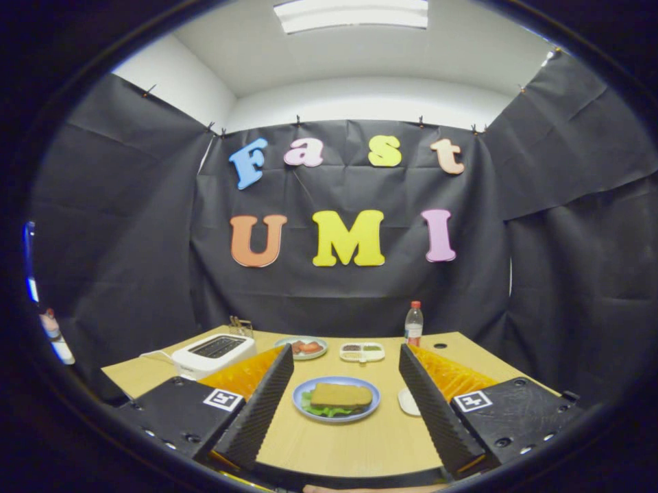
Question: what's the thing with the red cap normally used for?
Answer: it's a bottle, normally used for holding a drink.

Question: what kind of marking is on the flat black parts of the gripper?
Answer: each side has a square black-and-white marker on it.

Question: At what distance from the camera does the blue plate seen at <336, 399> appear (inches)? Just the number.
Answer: 13.6

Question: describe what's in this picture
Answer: a two-jawed gripper reaches over a wooden table with plates of food, a bottle and a white appliance, in front of black curtains with colorful letters on them.

